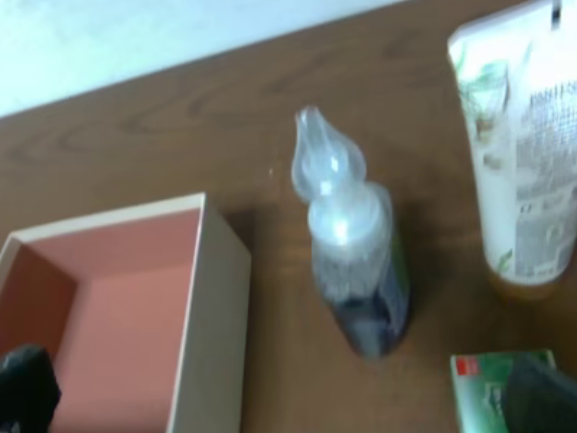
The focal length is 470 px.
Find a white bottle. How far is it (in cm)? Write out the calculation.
Location: (358, 261)
Opposite edges: (313, 238), (393, 220)
Span in pixels = √((393 - 313)² + (238 - 220)²) = 82 px
True span ≈ 4.5 cm
Depth = focal length · true span / span in pixels = 470 · 4.5 / 82 = 25.8 cm
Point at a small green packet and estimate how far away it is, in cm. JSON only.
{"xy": [481, 371], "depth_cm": 27.2}
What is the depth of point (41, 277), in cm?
41.3
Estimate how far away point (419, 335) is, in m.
0.320
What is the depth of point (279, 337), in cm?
35.6
